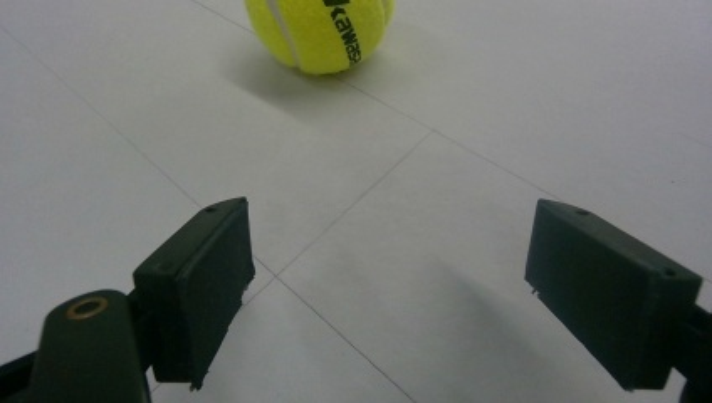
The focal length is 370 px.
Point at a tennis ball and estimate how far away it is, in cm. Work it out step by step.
Pixel: (319, 34)
Edges: (259, 36), (380, 36)
Size in pixels = 380 - 259 = 121 px
True size ~ 5.3 cm
Depth = focal length * true size / size in pixels = 370 * 5.3 / 121 = 16.2 cm
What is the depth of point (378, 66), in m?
0.190
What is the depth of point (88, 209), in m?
0.137
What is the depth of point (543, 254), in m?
0.089
